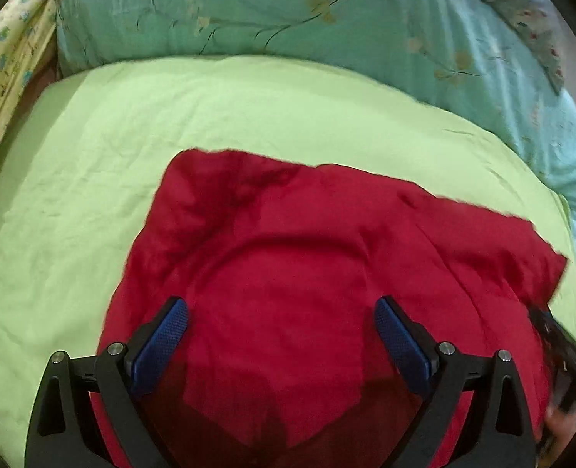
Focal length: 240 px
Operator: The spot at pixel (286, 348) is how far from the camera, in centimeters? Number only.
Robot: 10.2
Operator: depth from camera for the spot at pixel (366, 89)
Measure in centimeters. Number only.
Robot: 30.0
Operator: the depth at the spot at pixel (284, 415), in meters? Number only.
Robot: 0.084
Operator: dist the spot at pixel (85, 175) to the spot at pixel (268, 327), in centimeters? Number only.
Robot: 25.6
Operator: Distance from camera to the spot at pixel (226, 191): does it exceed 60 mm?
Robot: Yes.
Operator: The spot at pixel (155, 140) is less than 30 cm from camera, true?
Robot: Yes.
